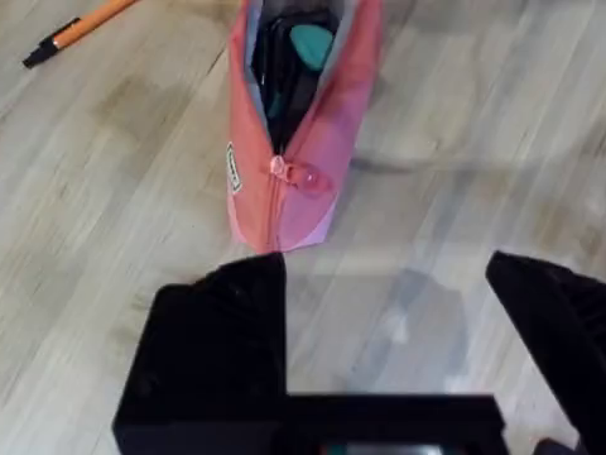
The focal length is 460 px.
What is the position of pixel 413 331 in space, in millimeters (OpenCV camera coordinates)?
(89, 84, 374)

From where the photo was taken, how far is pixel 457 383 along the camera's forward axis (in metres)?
0.37

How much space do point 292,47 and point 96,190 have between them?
20.5cm

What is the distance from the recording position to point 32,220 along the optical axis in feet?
1.25

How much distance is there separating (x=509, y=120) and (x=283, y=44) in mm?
208

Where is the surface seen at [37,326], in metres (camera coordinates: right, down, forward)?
(-0.216, 0.080, 0.363)

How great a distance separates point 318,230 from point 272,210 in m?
0.07

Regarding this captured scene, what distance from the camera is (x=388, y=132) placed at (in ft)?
1.33

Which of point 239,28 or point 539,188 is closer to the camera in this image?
point 239,28

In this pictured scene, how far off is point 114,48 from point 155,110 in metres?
0.07

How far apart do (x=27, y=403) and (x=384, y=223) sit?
12.67 inches

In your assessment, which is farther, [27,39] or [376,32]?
[27,39]

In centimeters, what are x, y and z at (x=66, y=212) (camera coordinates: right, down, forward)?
(-20.1, -1.2, 38.3)

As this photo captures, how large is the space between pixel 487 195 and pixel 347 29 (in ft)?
0.59

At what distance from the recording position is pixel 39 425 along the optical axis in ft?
1.15

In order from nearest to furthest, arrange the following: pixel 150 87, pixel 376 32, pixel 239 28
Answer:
pixel 239 28, pixel 376 32, pixel 150 87

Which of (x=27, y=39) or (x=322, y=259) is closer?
(x=322, y=259)

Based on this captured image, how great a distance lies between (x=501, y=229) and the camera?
39.3 centimetres

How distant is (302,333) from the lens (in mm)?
370

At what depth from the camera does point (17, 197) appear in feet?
1.26

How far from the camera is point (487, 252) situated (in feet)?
1.28

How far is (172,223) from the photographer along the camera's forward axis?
1.259 feet

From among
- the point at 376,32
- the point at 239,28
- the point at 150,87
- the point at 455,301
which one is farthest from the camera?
the point at 150,87
